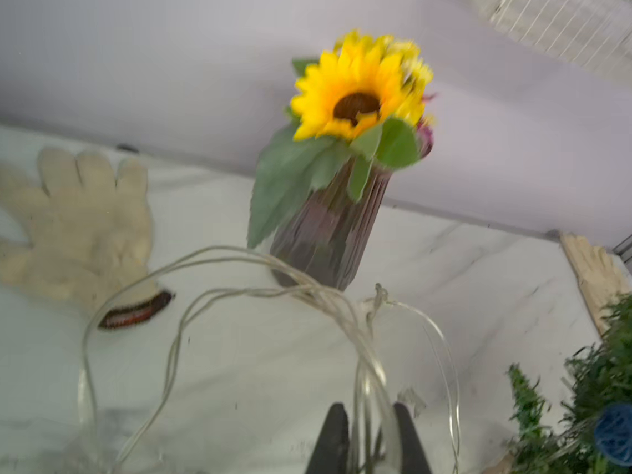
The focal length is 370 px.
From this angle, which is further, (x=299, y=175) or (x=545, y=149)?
(x=545, y=149)

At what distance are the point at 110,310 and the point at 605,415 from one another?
377mm

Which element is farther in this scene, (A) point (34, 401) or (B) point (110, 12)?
(B) point (110, 12)

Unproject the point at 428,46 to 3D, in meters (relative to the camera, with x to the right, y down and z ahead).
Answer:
(0.137, -0.218, 0.427)

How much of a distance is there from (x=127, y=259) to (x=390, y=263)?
30.4cm

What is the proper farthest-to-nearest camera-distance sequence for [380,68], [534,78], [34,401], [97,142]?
[97,142]
[534,78]
[34,401]
[380,68]

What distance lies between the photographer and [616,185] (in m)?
0.609

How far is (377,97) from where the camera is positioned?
9.38 inches

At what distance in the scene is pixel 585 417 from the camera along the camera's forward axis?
22.3 cm

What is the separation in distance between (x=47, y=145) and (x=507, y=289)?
2.041ft

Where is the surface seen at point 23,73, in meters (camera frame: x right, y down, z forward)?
(-0.312, -0.169, 0.451)

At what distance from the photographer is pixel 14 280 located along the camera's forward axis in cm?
36.0

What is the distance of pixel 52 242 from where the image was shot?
38.5 centimetres

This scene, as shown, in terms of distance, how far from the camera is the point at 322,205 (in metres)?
0.349

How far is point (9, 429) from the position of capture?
306 millimetres

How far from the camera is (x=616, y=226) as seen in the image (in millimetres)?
699

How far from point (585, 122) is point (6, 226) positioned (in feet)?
2.356

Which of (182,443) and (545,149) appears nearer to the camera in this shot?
(182,443)

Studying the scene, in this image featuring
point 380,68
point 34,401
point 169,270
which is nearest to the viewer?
point 380,68

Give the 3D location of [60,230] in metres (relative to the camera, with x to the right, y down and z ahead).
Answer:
(-0.235, -0.008, 0.394)

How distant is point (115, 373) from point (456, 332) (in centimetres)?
36.9

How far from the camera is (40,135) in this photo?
46.1 centimetres

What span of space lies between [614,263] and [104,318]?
87.2cm
